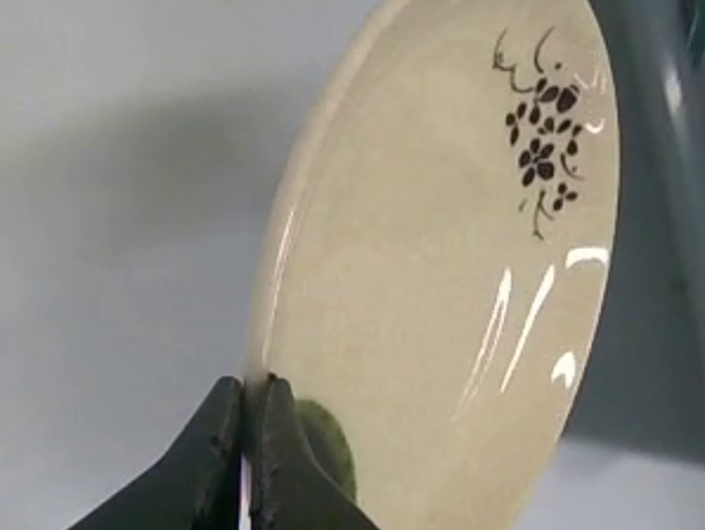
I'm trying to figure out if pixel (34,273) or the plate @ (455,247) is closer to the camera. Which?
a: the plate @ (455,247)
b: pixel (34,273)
a: the plate @ (455,247)

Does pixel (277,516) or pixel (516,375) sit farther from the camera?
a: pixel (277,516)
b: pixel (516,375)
b: pixel (516,375)

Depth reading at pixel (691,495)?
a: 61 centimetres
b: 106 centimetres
a: 61 centimetres

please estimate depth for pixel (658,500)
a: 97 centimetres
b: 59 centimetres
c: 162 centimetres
b: 59 centimetres

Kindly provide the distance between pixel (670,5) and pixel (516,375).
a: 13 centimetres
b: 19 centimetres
b: 19 centimetres

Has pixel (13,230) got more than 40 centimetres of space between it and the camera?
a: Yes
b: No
b: No

